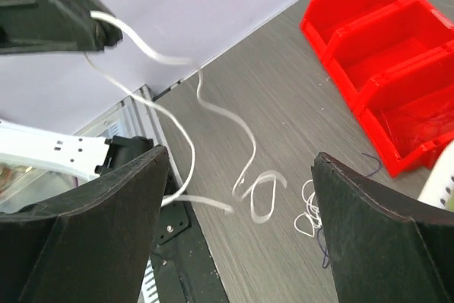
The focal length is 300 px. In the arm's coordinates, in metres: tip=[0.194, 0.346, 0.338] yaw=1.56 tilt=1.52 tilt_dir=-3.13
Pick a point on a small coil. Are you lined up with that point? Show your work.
Small coil: pixel (309, 215)
Where the gripper would land if lowered vertically: (333, 268)
Gap right in the image ~ -0.023 m
Gap up in the image ~ 0.072 m
Image right, in the arm's axes = (cos(yaw), sin(yaw)) = (cos(1.56), sin(1.56)) = (0.011, 1.000)
Image up, in the arm's axes = (-sin(yaw), cos(yaw)) = (-1.000, 0.011)
Move = gap right * image right + gap up * image up = -0.023 * (0.011, 1.000) + 0.072 * (-1.000, 0.011) = (-0.072, -0.022) m
Goal = tip + move = (0.194, 0.346) + (-0.072, -0.022) = (0.122, 0.324) m
Length of the move = sqrt((-0.072)**2 + (-0.022)**2) = 0.075 m
Lined up (within 0.02 m)? 0.075 >= 0.02, so no
